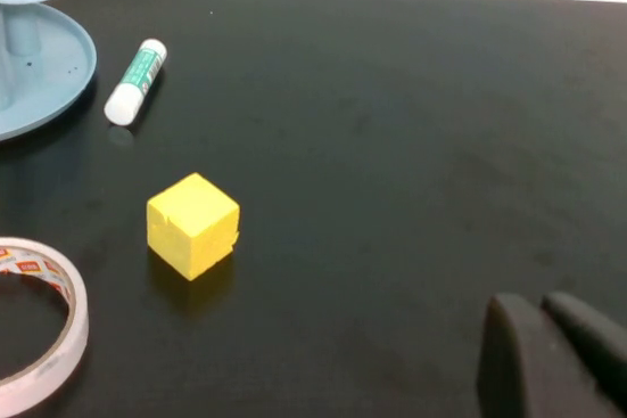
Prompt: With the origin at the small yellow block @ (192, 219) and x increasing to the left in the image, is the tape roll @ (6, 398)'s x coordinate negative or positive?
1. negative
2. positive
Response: 2. positive

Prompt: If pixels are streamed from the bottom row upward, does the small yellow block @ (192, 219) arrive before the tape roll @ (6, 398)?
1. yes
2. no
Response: 2. no

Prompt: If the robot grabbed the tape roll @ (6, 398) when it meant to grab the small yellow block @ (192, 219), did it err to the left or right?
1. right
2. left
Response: 2. left

